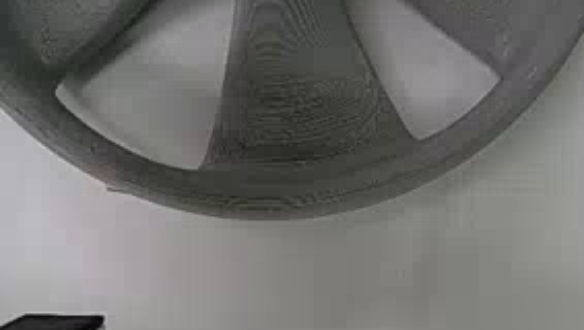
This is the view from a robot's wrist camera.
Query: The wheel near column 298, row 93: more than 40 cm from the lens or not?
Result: no
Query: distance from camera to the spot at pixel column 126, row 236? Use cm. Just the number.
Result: 22.3
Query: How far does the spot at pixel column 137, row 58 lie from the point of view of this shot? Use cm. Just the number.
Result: 22.3
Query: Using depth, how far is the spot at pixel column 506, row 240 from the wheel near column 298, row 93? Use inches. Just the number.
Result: 4.9
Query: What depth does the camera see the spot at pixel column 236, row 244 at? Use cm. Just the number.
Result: 22.0
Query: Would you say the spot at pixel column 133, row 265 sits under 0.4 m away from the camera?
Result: yes
